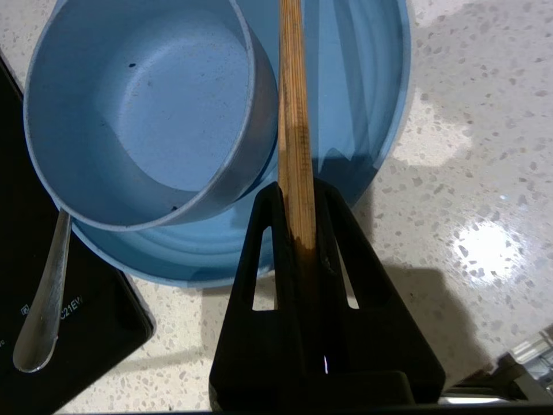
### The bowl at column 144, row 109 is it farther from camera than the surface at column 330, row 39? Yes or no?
yes

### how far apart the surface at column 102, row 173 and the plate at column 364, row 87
Straight line: 0.143 m.

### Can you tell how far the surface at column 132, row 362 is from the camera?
About 0.218 m.

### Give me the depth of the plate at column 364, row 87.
I'd estimate 0.175 m.

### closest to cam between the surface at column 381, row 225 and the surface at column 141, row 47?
Going with the surface at column 381, row 225.

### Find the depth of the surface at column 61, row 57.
The camera is 0.186 m from the surface at column 61, row 57.

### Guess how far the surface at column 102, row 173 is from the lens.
It's about 0.202 m away.

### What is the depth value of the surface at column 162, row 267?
Close to 0.190 m.

